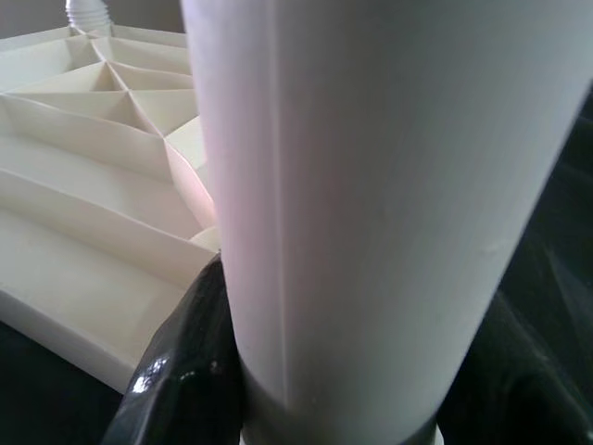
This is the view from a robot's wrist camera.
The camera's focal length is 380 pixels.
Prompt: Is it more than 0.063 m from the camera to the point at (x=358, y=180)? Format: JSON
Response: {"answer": false}

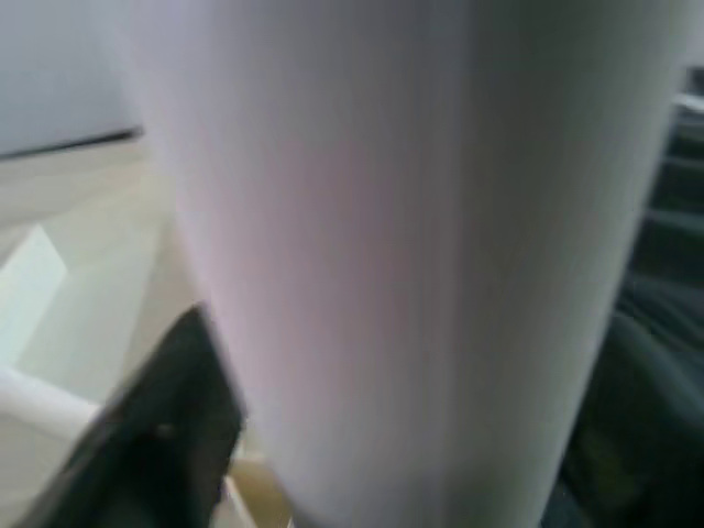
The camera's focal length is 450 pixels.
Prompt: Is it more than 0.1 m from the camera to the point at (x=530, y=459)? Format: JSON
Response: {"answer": false}

